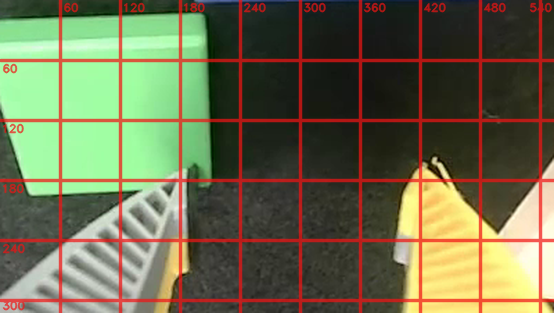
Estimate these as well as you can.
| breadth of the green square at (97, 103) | 0.04 metres |
